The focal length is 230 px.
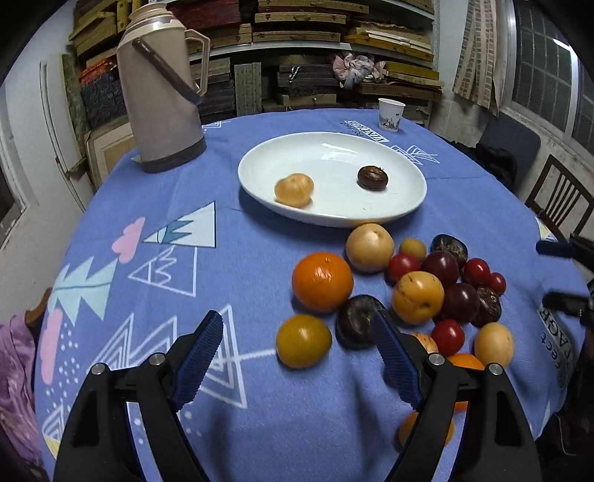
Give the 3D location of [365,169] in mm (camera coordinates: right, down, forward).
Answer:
(92, -113, 288)

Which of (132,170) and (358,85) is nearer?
(132,170)

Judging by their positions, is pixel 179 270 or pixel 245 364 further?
pixel 179 270

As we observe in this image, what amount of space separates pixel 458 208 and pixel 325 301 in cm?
27.6

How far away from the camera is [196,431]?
0.113 m

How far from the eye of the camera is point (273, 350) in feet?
0.531

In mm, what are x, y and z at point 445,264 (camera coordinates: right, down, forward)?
(131, 10, 172)

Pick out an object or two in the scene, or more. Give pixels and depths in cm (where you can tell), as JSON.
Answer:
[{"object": "white plate", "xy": [334, 148], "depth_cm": 37.3}, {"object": "wooden chair", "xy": [557, 200]}, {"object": "tall beige thermos", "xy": [160, 93], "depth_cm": 27.8}, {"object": "pale orange fruit", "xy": [294, 190], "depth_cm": 24.4}, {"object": "yellow-orange fruit", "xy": [303, 341], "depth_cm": 13.8}, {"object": "paper cup", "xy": [391, 114], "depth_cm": 47.0}]

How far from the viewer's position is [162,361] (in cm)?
6.8

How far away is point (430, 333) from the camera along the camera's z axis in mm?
163

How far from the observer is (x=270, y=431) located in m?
0.119

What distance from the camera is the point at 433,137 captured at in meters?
0.500

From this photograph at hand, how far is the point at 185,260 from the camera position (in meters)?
0.224

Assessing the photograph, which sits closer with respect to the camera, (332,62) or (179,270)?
(179,270)

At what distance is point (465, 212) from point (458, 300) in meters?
0.206

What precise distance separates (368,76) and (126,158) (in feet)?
4.553

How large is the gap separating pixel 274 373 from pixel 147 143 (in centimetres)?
45.5

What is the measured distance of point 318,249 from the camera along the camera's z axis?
0.759 ft
